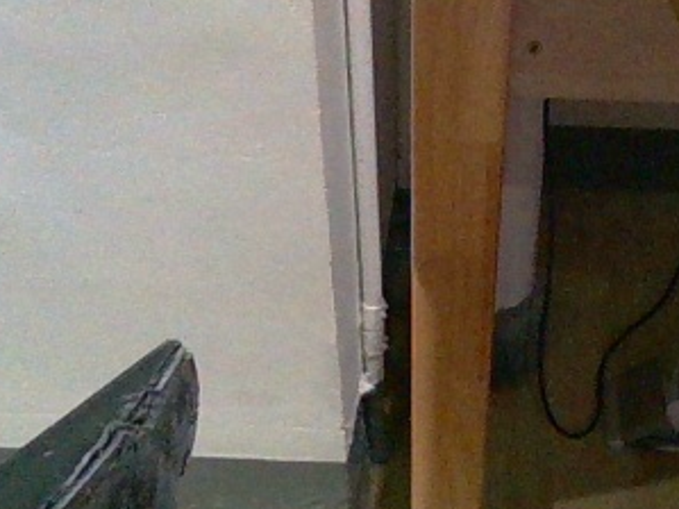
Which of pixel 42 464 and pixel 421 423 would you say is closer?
pixel 42 464

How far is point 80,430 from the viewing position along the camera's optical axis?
0.286 feet

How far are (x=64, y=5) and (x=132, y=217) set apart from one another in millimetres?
184

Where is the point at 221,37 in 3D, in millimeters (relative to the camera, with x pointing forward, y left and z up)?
(685, 87, 162)

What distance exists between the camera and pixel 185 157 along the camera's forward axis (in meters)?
0.748

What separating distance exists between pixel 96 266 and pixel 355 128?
0.837 feet

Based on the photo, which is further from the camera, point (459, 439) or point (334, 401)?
point (334, 401)

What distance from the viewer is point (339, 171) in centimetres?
76.5

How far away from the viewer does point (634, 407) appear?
3.487ft

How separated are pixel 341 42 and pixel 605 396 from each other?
0.609 metres

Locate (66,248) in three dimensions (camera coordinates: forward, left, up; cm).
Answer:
(81.5, 22.9, 0.7)

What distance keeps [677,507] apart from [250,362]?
19.04 inches

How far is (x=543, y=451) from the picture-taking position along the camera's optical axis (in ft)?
3.403

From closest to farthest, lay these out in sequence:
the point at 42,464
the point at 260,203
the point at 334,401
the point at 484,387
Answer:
the point at 42,464
the point at 484,387
the point at 260,203
the point at 334,401

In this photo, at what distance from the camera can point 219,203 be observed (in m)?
0.770

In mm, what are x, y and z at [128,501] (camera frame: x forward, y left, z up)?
(90, 19, -23)

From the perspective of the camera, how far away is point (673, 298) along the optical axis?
1.229 m

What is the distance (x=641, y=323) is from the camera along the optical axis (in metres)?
1.191

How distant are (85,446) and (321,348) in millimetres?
765

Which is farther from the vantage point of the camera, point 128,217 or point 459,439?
point 128,217

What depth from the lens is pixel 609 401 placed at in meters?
1.085

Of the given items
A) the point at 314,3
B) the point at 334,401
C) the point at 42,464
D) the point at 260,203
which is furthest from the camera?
the point at 334,401

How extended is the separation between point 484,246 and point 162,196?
1.413ft
